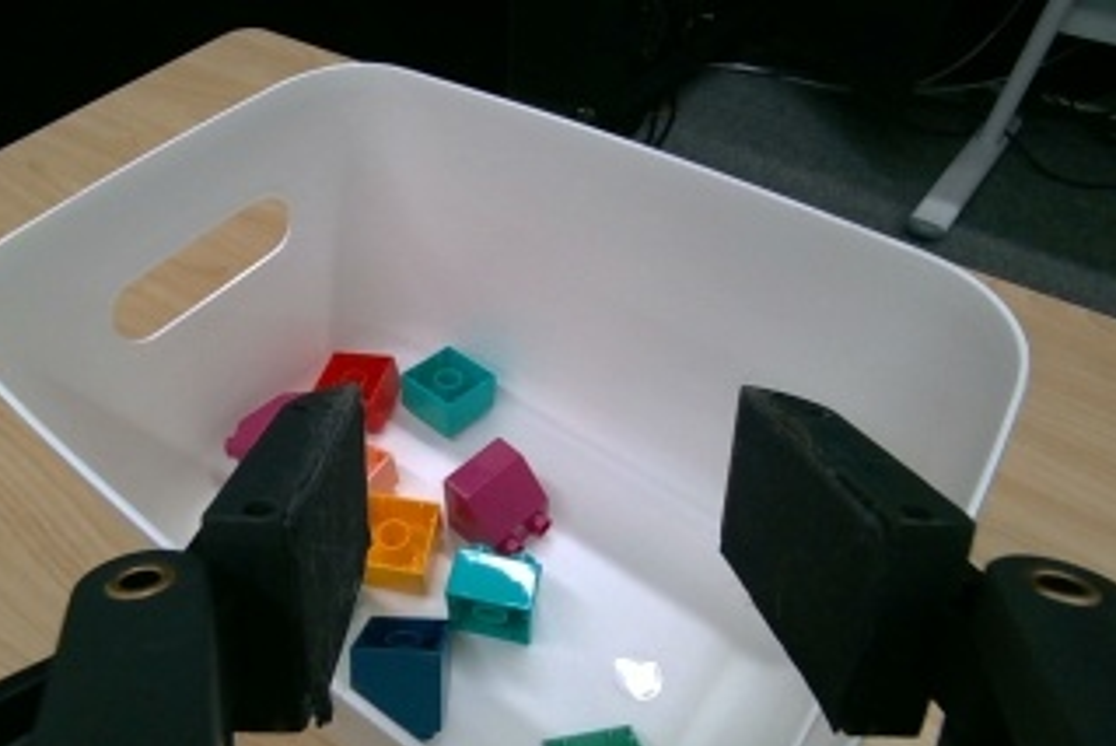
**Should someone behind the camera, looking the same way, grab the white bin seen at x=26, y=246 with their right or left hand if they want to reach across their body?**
right

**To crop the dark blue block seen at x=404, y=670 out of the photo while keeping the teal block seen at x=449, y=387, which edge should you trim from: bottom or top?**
bottom

